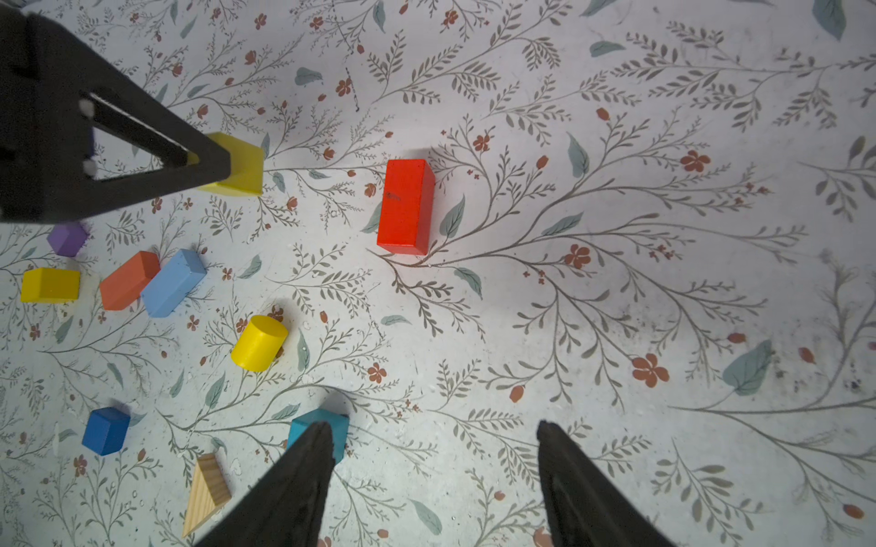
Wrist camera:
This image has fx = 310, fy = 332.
If the yellow cylinder at (263, 337) tows the blue cube at (107, 420) behind it, which way is the pair heading in the image, left or right?
Answer: right
Suppose a pointer is wrongly resting on the blue cube at (107, 420) instead of the yellow cylinder at (263, 337). To fix it, should it slide right or left in the picture?
Answer: right
